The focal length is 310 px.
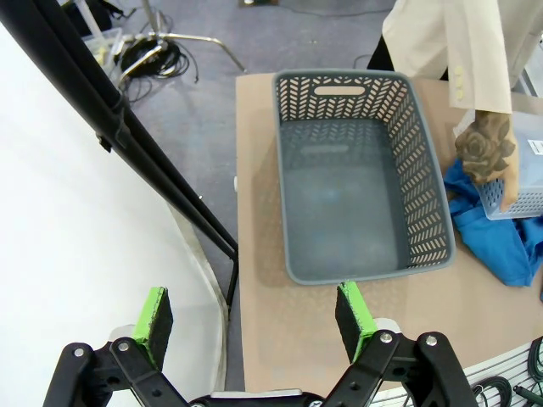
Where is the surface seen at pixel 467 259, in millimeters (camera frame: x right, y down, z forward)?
(351, 97, 469)

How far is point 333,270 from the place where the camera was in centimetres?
46.4

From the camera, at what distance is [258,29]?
1.71m

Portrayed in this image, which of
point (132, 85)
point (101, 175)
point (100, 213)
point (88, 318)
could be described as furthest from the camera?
point (132, 85)

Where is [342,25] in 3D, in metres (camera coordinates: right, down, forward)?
(0.462, -1.174, 1.730)

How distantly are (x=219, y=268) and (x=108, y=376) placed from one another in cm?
129.7

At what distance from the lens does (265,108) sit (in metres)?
0.55

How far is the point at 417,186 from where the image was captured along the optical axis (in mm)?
437

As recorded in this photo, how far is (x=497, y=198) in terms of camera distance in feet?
1.24

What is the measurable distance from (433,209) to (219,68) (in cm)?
156.0

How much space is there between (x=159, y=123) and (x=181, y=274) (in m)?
0.91

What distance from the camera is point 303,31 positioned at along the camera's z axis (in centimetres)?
170.6

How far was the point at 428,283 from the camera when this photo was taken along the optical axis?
0.46m

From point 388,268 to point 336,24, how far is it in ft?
5.95

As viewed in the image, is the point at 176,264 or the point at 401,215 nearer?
the point at 401,215

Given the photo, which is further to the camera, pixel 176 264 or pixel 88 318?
pixel 176 264

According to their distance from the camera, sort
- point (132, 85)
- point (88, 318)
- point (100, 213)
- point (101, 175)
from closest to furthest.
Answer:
point (88, 318) < point (100, 213) < point (101, 175) < point (132, 85)

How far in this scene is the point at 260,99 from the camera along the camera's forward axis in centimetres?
55.6

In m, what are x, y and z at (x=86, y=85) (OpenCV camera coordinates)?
(-0.152, -0.099, 0.207)

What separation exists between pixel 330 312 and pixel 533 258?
0.41 meters

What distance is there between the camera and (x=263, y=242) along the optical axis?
1.571ft

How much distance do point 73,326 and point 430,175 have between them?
0.58 metres

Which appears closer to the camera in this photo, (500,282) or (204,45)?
(500,282)
